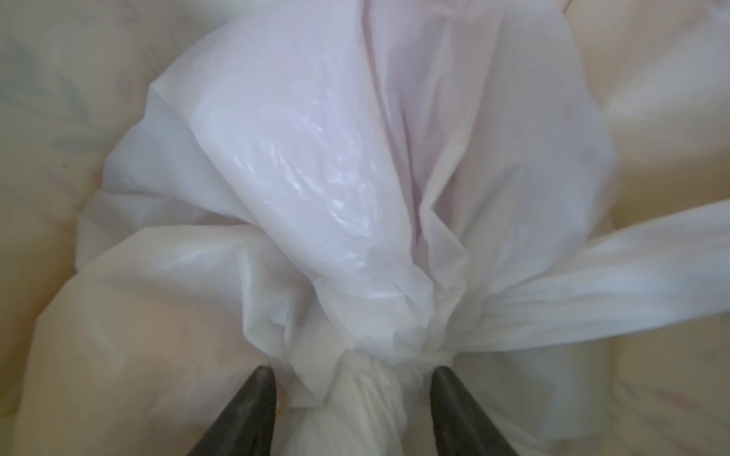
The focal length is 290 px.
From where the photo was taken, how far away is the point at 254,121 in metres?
0.064

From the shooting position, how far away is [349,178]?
6.5 centimetres

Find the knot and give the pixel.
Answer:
[371, 364]

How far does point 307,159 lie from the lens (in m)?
0.065

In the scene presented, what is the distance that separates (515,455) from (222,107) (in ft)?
0.317

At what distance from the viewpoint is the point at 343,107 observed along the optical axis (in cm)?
6.1

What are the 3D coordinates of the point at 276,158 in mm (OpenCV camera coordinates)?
(-20, -15, 65)

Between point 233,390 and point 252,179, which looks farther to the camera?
point 233,390

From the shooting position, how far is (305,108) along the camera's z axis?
0.063 m

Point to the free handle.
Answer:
(635, 270)

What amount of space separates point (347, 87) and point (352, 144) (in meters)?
0.011

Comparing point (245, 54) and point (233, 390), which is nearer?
point (245, 54)

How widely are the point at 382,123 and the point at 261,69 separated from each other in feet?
0.100

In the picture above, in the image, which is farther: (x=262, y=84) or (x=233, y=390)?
(x=233, y=390)

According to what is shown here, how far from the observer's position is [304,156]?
0.064 m

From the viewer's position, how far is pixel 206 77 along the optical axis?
0.221ft

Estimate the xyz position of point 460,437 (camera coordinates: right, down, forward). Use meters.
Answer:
(0.023, 0.048, 0.073)

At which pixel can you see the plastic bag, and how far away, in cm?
[322, 163], 6.5 cm

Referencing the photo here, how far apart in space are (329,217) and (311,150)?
1.5 centimetres

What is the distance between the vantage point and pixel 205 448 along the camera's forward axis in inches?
2.47
